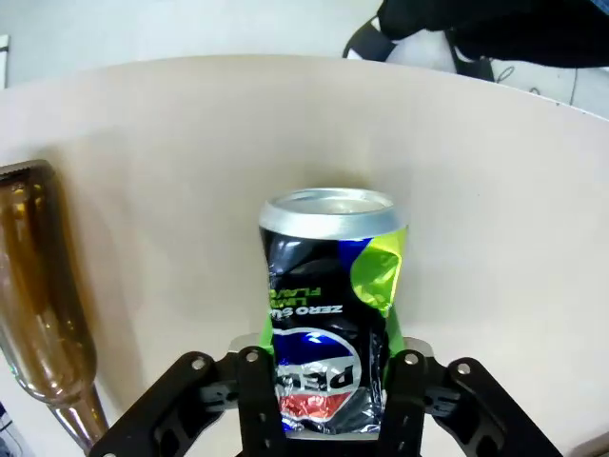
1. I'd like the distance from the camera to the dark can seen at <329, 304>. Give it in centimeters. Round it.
Around 11 cm.
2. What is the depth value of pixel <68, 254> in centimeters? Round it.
Around 15 cm.
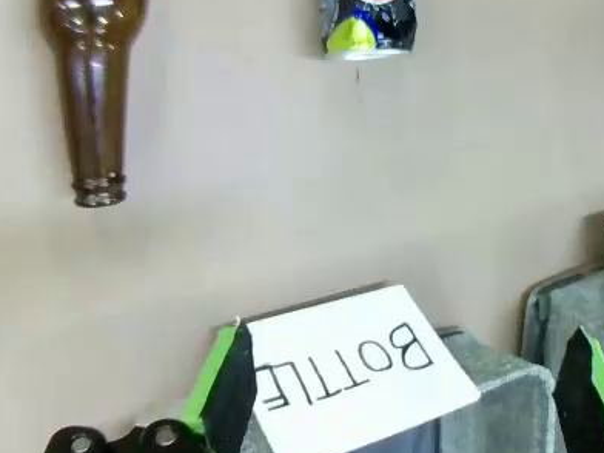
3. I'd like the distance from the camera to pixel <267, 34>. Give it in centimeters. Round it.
Around 31 cm.
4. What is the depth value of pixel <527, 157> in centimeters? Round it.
Around 43 cm.
